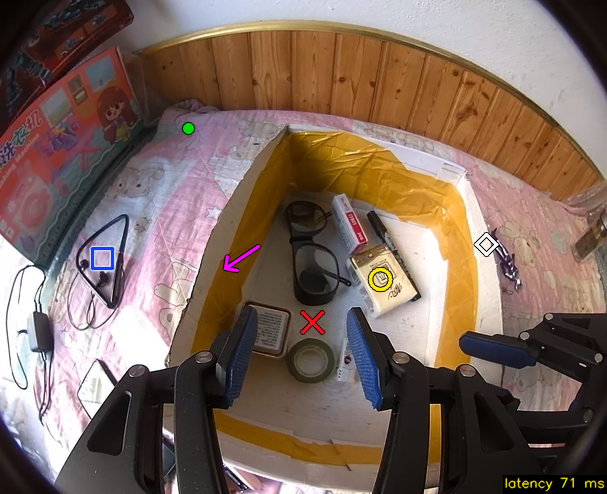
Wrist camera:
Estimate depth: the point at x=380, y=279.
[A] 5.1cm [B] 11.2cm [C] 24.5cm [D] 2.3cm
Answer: [C]
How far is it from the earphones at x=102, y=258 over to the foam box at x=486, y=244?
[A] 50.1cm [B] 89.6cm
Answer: [A]
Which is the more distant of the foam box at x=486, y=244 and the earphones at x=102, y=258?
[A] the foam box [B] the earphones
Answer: [B]
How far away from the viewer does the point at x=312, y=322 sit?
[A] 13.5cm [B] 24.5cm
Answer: [B]
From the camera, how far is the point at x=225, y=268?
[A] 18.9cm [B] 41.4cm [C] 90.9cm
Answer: [A]
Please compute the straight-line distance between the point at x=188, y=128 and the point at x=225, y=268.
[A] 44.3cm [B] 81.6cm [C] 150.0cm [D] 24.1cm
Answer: [A]
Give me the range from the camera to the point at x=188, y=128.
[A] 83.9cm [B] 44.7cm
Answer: [B]
